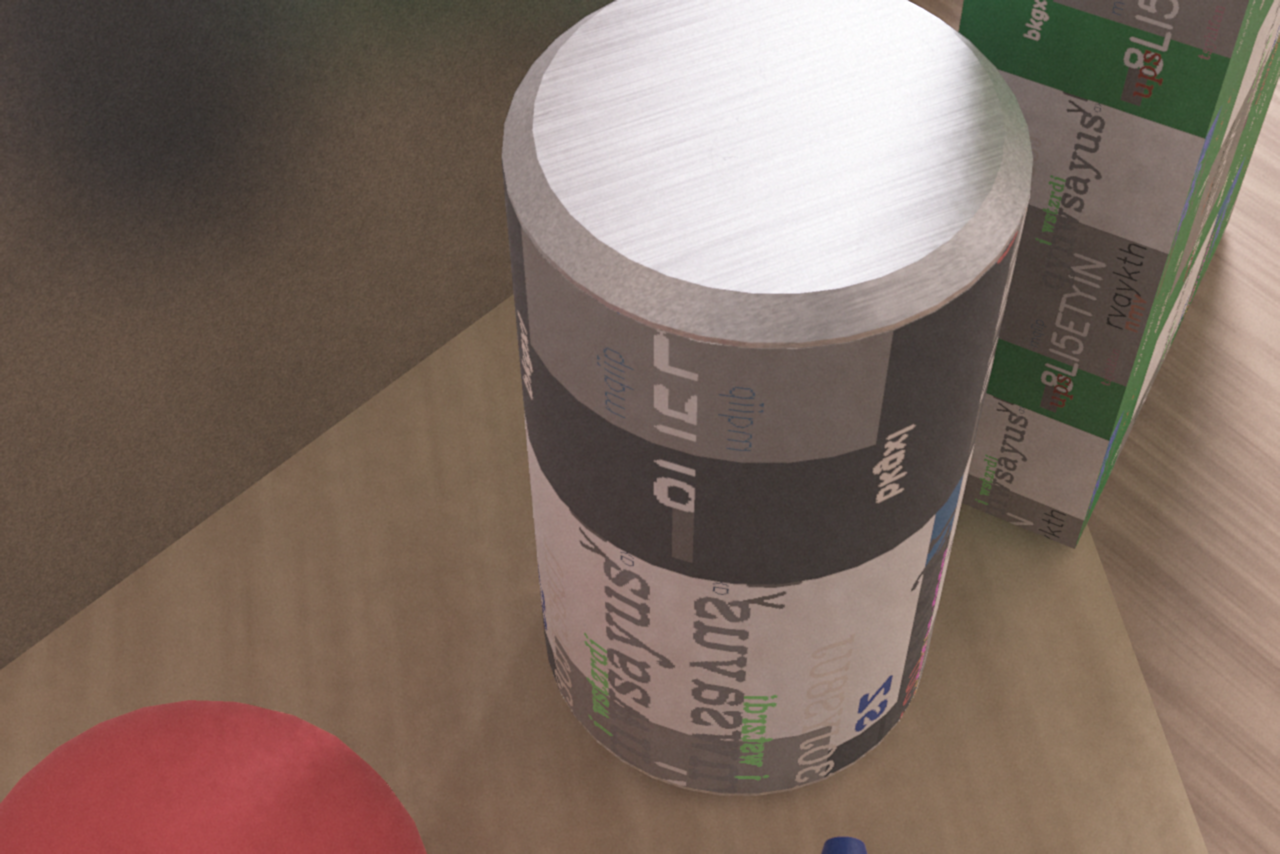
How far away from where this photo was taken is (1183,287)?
334mm

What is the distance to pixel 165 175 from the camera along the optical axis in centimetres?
28.5

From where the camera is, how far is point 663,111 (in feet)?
0.76

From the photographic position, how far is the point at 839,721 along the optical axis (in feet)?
0.96

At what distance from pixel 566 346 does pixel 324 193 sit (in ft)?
0.32

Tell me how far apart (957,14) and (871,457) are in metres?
0.22

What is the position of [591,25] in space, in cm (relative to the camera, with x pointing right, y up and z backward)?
(-0.6, 5.2, -24.2)

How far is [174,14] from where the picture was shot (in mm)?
268

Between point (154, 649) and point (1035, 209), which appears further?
point (154, 649)

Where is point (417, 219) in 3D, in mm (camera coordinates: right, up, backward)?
(-40, 37, -339)

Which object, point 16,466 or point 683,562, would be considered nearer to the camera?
point 683,562

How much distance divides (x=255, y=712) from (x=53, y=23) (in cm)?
9.7

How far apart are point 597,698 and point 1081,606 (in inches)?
3.60

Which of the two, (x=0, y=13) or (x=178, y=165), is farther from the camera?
(x=178, y=165)

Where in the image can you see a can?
[754, 365]

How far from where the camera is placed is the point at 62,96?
0.857 ft

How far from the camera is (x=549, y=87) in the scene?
23.5 centimetres

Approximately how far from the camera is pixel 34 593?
31.9 cm
